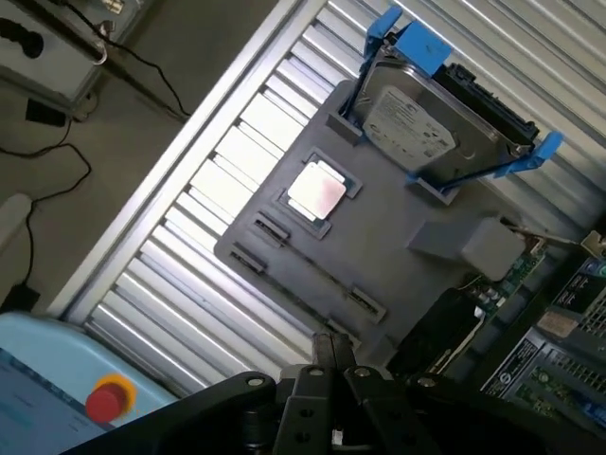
Q: What is the distance between the surface at (422, 104) and the surface at (315, 436), measured point to point, in m? Number only.
A: 0.199
Q: camera distance: the surface at (305, 177) less than the surface at (315, 436)? (Y/N)
A: N.
Q: Estimate the camera's range to the surface at (422, 104). [m] Number only.
A: 0.221
Q: What's the as-the-crow-flies distance from the surface at (579, 40) to the surface at (604, 325), in m? Number only.
A: 0.268
